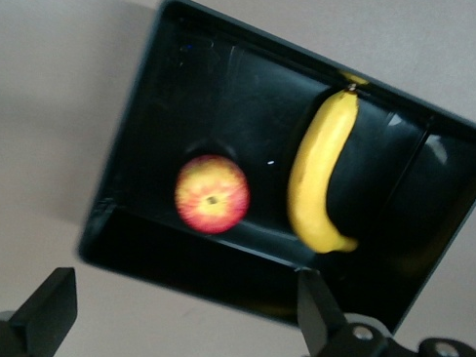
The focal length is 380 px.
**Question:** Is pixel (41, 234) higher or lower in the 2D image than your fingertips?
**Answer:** Higher

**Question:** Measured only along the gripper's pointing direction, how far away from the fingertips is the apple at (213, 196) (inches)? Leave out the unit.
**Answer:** 8

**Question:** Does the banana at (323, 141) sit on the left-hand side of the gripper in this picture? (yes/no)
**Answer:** No

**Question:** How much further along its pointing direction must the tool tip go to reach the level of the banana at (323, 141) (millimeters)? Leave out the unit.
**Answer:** 220

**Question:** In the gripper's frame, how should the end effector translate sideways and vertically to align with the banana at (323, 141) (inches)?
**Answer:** right by 5 and up by 2

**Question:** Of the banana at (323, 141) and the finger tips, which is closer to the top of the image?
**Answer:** The banana at (323, 141)

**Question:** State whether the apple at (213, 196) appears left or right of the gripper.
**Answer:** right

